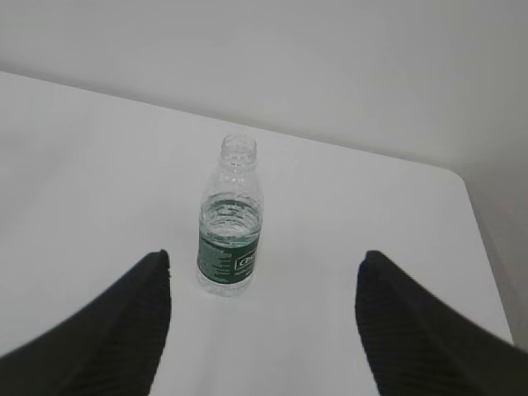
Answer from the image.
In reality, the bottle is six centimetres wide.
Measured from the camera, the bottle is thirty-five centimetres away.
